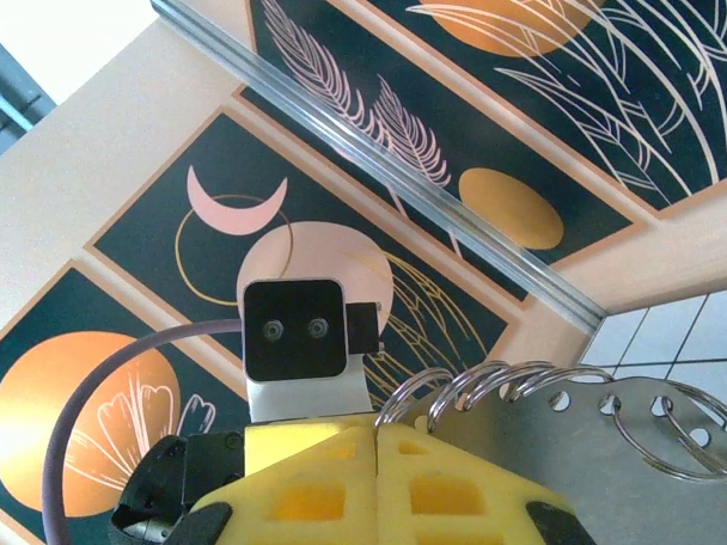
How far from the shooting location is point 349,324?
20.2cm

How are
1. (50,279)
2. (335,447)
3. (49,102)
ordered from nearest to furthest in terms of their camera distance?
(335,447) < (50,279) < (49,102)

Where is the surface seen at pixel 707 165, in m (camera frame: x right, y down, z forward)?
(0.329, -0.102, 0.446)

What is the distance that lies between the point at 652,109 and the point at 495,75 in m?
0.164

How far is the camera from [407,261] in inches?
31.26

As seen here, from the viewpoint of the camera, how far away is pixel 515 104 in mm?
538

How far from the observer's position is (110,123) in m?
0.787

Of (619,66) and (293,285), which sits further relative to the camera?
(619,66)

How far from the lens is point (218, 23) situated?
0.808 metres

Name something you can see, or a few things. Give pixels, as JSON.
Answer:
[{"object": "plate", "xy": [636, 489]}, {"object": "rings", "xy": [511, 386]}]

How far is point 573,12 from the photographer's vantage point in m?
0.409

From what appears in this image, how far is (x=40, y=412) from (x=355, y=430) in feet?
2.541

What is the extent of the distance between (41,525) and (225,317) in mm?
375

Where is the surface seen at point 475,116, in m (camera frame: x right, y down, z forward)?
(0.142, -0.198, 0.598)

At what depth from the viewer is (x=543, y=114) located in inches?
20.64

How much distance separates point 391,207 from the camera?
811mm

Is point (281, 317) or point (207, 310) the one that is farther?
point (207, 310)

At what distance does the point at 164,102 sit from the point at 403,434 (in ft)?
2.831
